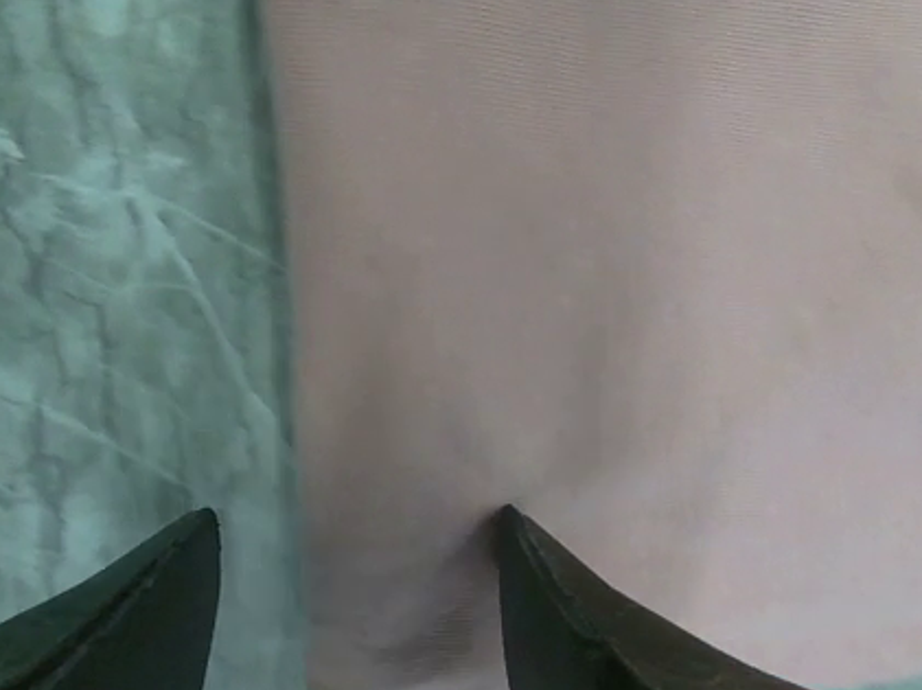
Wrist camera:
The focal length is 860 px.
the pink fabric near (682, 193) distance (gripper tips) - 8.0 centimeters
